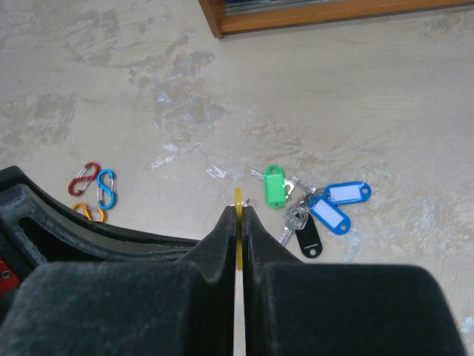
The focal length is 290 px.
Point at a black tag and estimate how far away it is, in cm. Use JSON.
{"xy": [308, 236], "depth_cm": 30.2}
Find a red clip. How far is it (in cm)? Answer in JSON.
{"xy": [87, 179], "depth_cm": 37.8}
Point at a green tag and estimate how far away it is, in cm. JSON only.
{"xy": [274, 174], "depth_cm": 32.5}
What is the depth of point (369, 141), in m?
0.316
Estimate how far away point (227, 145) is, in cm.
35.0
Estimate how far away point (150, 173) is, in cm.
36.3
